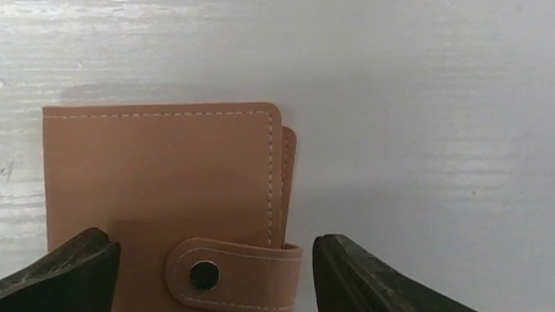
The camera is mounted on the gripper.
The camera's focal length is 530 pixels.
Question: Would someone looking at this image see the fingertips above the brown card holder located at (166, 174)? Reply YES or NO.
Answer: NO.

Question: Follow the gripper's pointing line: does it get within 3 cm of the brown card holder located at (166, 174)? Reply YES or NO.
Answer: YES.

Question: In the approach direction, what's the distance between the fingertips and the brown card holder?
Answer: 2.4 cm.

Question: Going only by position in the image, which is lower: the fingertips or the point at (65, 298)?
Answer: The point at (65, 298).

